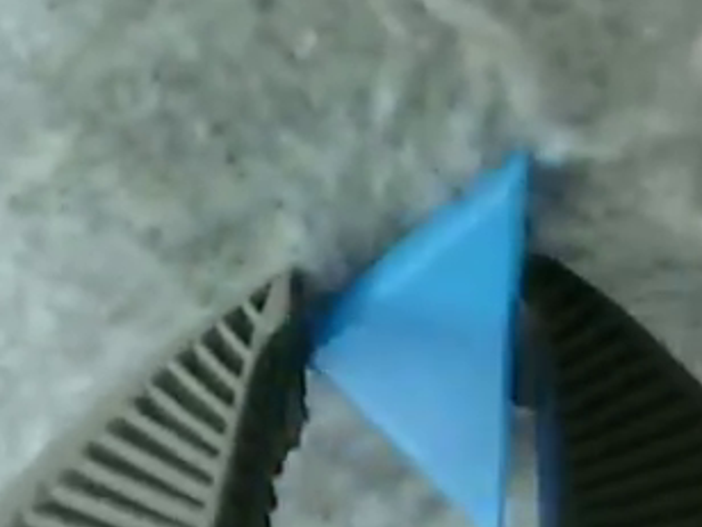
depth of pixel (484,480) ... 4.8 inches
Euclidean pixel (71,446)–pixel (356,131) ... 1.7 inches
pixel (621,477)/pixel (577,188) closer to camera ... pixel (621,477)
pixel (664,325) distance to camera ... 4.8 inches
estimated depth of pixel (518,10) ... 4.1 inches
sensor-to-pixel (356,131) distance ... 4.4 inches
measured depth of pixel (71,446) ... 3.9 inches
